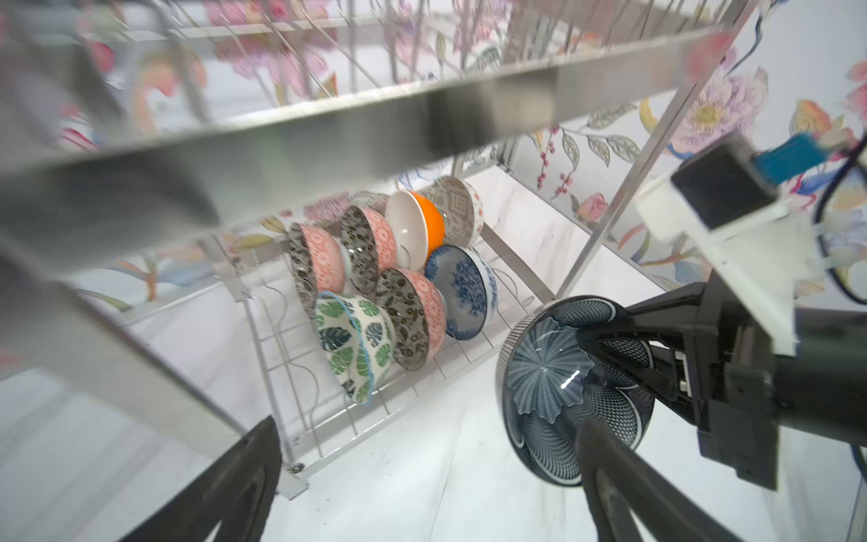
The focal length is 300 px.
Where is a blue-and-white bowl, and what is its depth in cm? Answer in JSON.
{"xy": [459, 272], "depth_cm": 41.3}
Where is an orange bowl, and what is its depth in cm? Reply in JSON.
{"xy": [435, 224], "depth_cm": 41.7}
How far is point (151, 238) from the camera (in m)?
0.083
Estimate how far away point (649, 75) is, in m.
0.175
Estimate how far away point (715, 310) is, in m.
0.158
